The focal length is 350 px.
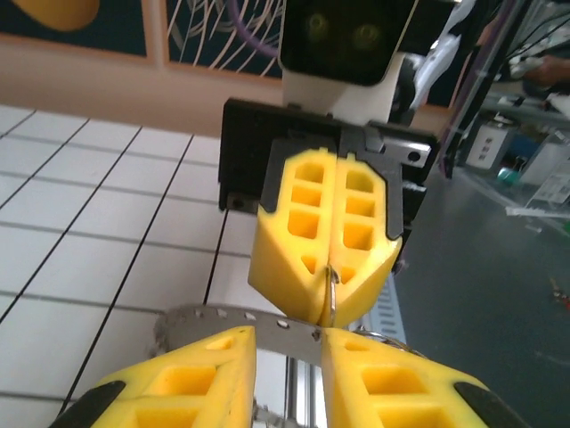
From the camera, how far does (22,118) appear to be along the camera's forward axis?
25.17 inches

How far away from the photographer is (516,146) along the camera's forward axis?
71.3 centimetres

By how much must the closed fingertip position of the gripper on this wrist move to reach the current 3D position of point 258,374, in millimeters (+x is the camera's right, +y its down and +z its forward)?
(-26, 126, 263)

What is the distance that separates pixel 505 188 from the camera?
2.267 feet

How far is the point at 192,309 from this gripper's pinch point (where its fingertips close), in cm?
3.4

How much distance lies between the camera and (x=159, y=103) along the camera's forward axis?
0.711 meters

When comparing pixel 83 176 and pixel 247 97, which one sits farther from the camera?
pixel 247 97

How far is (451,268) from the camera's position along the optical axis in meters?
0.510

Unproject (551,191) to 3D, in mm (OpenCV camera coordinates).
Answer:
(493, -45, 640)

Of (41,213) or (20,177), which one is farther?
(20,177)

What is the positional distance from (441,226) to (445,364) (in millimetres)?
251

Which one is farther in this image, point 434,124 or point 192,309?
point 434,124

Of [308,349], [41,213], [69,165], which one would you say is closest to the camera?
[308,349]

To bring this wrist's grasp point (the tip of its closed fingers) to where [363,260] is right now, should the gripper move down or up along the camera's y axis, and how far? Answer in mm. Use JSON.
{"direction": "up", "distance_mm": 20}

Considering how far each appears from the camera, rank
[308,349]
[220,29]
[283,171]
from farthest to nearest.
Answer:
[220,29]
[283,171]
[308,349]

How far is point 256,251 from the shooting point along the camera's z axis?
0.121 meters

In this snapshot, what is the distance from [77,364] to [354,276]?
34.2 centimetres

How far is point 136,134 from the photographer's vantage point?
25.83 inches

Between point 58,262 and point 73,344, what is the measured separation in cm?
11.7

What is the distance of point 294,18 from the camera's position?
122mm

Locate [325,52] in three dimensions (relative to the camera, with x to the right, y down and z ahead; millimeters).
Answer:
(16, -61, 131)

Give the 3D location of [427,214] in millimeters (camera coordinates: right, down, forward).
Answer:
(247, -3, 601)

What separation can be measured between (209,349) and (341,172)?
0.082 m

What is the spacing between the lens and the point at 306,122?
0.152 m

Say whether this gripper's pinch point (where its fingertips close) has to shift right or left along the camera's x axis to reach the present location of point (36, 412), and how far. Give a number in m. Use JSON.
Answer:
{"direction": "left", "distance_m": 0.216}

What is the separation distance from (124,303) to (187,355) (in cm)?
36.2

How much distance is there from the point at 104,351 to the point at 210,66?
524 millimetres
